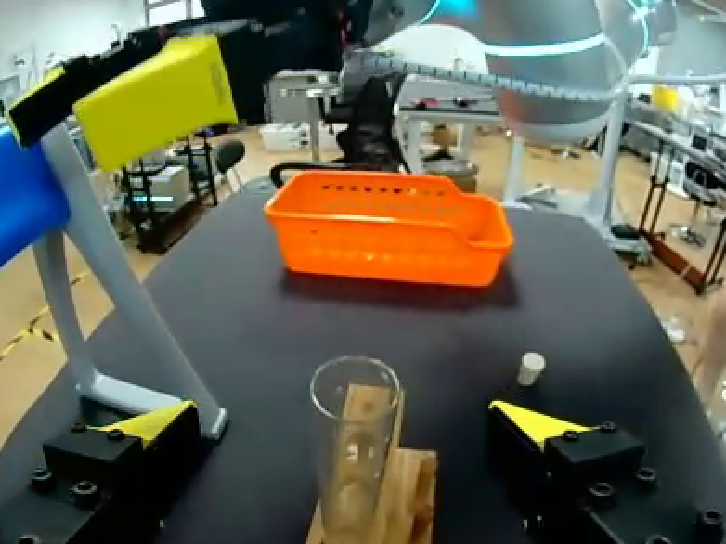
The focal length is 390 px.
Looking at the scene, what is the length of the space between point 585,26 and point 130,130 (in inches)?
11.07

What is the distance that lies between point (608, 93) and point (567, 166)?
12.798 ft

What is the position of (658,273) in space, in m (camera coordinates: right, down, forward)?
(1.748, 0.021, 1.855)

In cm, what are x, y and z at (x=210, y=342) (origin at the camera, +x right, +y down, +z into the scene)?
(-15.9, 7.5, 38.9)

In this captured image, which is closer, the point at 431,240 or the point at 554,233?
the point at 431,240

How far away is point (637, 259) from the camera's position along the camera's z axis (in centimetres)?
193.6

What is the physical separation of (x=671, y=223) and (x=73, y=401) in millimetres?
3596

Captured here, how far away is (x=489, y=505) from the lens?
242 millimetres

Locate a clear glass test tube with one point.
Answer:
(357,450)

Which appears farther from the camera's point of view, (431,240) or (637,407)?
(431,240)

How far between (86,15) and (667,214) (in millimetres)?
7019

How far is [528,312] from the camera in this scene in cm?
43.0

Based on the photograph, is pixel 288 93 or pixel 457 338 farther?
pixel 288 93

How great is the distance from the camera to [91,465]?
5.6cm

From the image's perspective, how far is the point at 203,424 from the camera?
283 mm

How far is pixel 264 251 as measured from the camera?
544 millimetres

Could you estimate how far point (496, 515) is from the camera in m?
0.235

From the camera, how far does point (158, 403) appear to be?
0.301 meters
